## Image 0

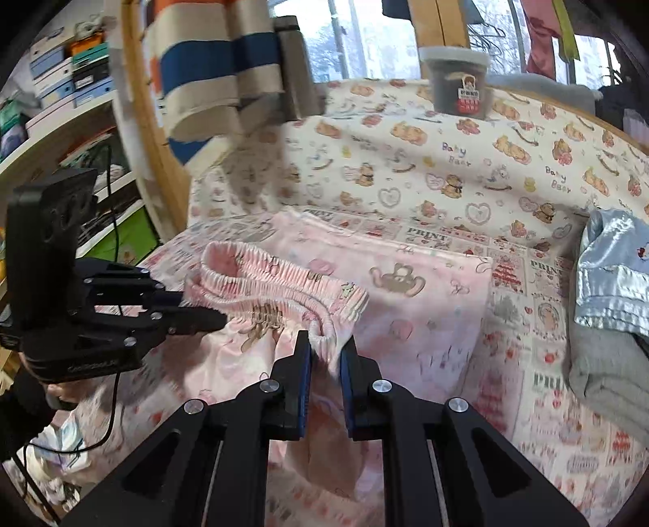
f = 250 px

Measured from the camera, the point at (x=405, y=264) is 9.8 inches away.
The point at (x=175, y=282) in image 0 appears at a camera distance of 12.7 inches.
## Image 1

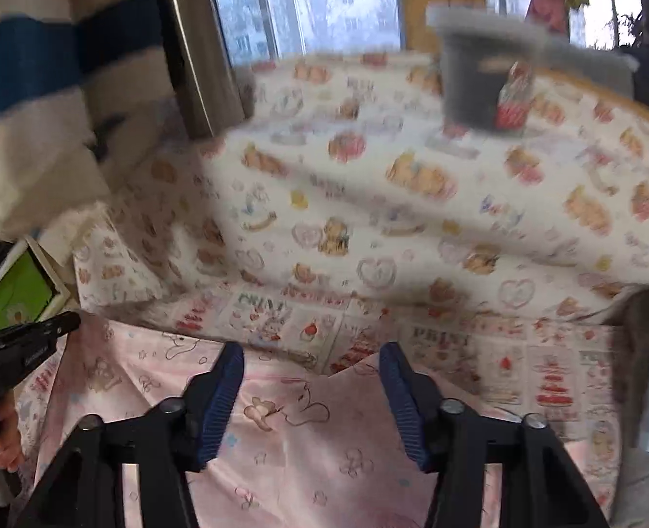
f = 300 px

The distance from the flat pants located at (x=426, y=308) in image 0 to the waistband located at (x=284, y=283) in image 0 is 5.0 inches.
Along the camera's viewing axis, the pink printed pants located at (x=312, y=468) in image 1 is 5.9 inches out.
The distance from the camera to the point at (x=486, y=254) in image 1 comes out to 8.7 inches.
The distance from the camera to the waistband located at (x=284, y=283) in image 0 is 6.0 inches.
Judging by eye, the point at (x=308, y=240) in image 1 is 10.8 inches from the camera.
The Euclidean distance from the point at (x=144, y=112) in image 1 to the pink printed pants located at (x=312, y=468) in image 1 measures 14.0 inches.
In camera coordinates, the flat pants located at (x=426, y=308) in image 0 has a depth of 8.0 inches.
